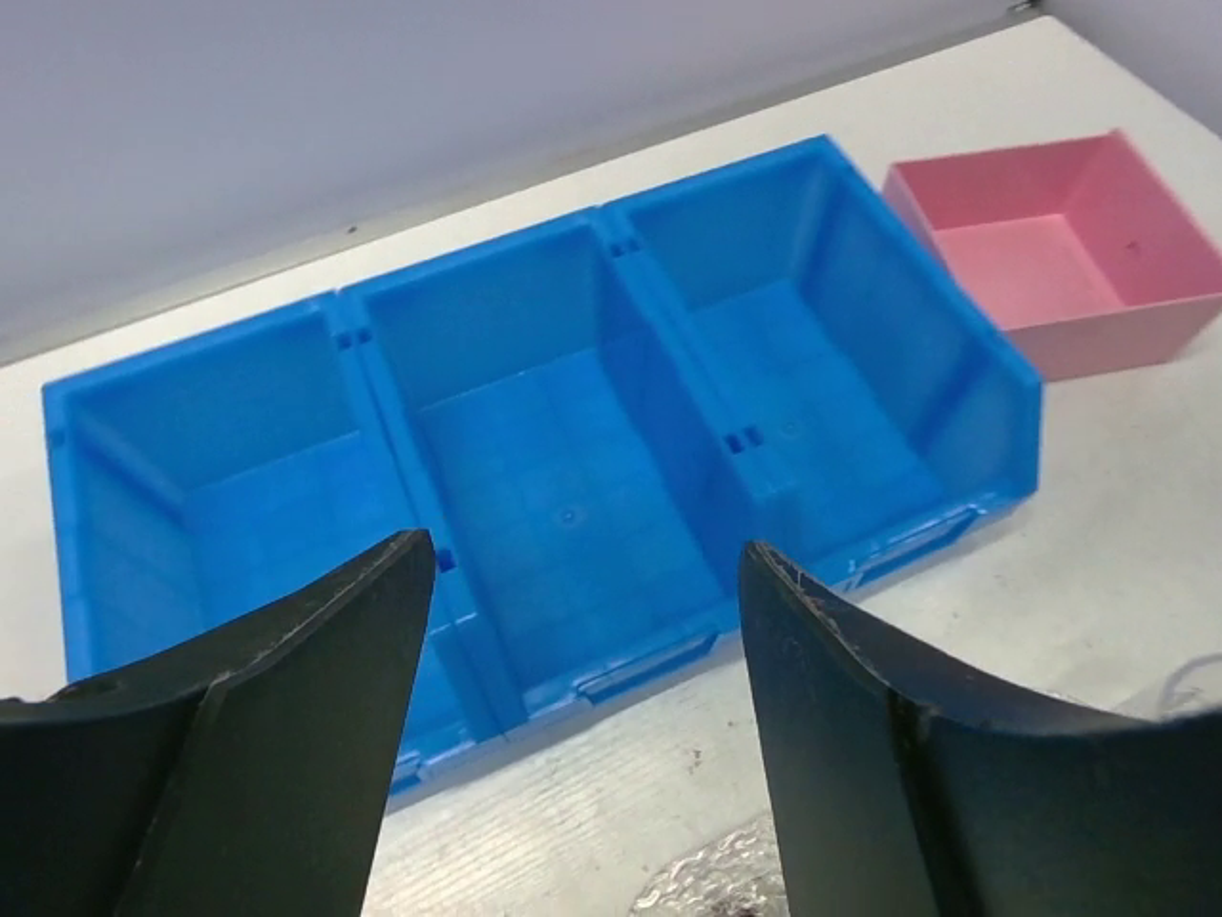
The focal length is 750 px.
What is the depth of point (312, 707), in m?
0.092
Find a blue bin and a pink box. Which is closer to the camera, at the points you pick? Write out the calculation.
Blue bin: pixel (222, 467), depth ≈ 45.8 cm
Pink box: pixel (1066, 239), depth ≈ 55.6 cm
Compare the depths: 45.8 < 55.6
Answer: blue bin
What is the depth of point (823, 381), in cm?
49.6
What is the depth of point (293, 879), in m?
0.088
